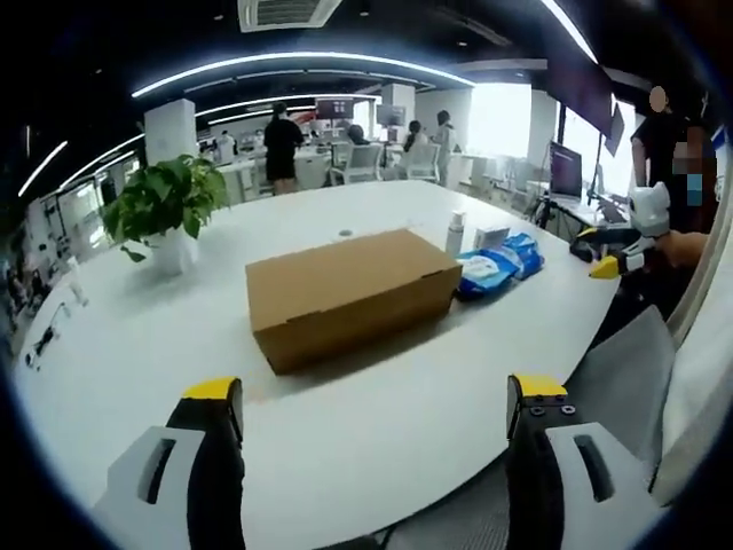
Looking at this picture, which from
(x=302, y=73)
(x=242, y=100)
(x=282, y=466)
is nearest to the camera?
(x=282, y=466)

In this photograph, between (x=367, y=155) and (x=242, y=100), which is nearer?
(x=367, y=155)

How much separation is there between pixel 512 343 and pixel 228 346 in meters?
0.445

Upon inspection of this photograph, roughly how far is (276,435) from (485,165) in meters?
5.184

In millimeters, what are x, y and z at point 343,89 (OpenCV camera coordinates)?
(-887, -5081, 5266)

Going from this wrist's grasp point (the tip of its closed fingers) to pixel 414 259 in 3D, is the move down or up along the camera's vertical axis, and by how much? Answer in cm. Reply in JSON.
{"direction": "up", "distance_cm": 7.1}

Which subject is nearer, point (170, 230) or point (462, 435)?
point (462, 435)

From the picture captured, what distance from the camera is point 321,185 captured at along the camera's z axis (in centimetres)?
308.8

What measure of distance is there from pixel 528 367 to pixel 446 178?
11.850 ft

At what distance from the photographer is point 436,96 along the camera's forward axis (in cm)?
511.2

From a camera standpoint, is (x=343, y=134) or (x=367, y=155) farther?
(x=343, y=134)

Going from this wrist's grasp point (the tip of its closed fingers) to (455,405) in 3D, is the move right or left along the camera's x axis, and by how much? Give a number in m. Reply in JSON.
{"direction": "right", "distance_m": 0.099}

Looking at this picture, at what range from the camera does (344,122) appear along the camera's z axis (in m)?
3.169

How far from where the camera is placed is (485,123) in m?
4.293

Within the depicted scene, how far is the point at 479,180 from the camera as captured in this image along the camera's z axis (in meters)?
4.383

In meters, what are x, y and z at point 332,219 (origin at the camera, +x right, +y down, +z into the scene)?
(-0.136, -0.172, 0.756)

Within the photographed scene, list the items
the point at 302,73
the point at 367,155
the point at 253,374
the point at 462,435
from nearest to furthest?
the point at 462,435 → the point at 253,374 → the point at 367,155 → the point at 302,73

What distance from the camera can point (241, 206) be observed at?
0.937 meters

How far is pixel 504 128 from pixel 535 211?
3.228m

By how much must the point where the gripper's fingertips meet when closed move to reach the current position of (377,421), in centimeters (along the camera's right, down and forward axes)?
(0.5, 11.6, 11.2)

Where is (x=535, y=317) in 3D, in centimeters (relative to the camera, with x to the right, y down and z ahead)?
(29.6, 8.3, 37.0)

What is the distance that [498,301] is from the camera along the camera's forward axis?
0.414 meters

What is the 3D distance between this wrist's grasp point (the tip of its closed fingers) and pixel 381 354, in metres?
0.205

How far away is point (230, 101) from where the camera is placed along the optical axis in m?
4.163

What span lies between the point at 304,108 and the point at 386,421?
7150 mm

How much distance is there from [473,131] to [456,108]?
0.868 meters

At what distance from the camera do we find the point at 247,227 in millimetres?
718
